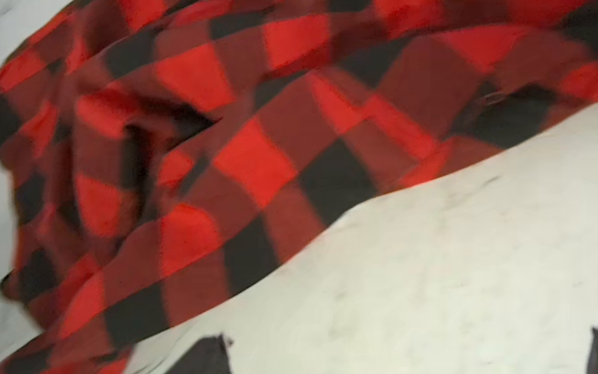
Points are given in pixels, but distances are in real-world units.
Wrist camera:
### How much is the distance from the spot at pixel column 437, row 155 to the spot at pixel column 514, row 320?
Roughly 9.0cm.

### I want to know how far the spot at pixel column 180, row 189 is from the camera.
Roughly 31.5cm.

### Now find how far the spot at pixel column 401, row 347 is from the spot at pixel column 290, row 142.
Roughly 12.7cm.

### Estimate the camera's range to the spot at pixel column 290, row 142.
Roughly 25.6cm.

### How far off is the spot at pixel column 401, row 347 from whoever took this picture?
Roughly 27.5cm.

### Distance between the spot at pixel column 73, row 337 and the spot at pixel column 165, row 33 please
Roughly 19.5cm.

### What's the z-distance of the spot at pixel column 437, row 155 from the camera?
Roughly 22.6cm.

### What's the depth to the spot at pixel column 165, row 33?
Roughly 32.9cm.

